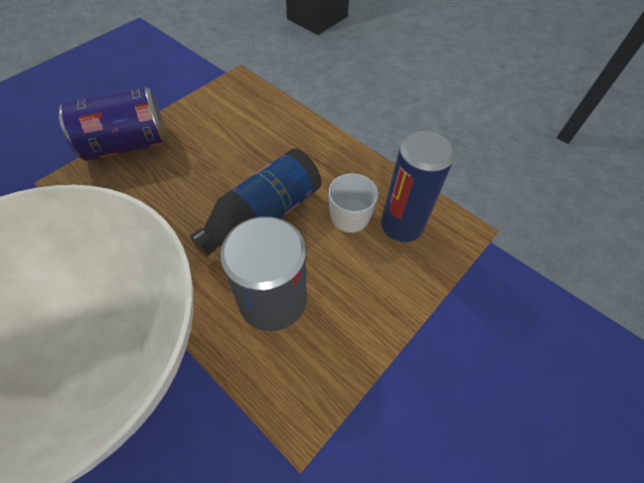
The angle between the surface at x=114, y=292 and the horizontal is 47 degrees.
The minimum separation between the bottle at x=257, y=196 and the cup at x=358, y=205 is 0.018 m.
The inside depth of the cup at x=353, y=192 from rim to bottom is 0.041 m.
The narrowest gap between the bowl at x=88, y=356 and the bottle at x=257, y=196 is 0.050 m.
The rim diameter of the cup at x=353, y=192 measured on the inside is 0.055 m.
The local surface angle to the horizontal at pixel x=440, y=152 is 0 degrees.
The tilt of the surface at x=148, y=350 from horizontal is 45 degrees.
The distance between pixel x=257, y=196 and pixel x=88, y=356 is 0.234 m.
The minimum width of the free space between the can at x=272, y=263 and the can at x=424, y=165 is 0.120 m.
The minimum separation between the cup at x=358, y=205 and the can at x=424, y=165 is 0.010 m.
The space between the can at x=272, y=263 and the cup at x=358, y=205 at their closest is 0.080 m.
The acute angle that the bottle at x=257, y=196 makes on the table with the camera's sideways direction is 45 degrees.
